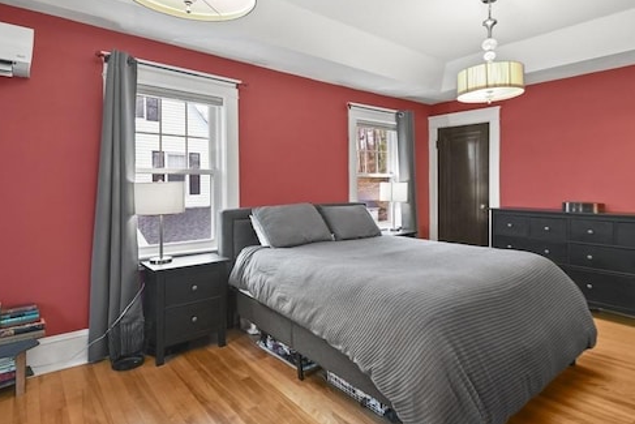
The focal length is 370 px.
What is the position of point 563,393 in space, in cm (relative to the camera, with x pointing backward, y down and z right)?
(-212, 105, 144)

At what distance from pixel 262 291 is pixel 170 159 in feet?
4.71

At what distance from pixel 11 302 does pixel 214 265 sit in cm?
122

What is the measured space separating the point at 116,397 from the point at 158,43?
2.50 m

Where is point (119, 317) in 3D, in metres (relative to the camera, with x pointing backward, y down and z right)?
(-2.79, 0.72, -1.35)

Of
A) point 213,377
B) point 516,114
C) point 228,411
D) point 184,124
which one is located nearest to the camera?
point 228,411

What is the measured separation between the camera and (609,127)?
339 centimetres

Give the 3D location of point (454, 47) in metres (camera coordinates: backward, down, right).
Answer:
(-3.70, -1.72, 1.44)

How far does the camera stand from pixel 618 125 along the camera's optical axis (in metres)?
3.33

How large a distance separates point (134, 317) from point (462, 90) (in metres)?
2.89

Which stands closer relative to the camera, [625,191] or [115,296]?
[115,296]

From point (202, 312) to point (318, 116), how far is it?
2.25m

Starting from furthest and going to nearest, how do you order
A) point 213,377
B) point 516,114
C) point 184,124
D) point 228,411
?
point 516,114
point 184,124
point 213,377
point 228,411

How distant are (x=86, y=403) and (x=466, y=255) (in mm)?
2415

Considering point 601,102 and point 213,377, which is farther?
point 601,102

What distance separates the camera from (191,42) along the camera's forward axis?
3.02m

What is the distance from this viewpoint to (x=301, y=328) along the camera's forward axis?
2.31m

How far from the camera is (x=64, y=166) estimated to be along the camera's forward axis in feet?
8.93

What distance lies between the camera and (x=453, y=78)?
165 inches

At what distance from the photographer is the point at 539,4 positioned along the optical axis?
271 cm

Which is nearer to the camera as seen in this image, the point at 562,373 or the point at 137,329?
the point at 562,373

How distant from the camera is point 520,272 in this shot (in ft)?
6.81

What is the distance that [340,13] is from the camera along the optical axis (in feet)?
10.0
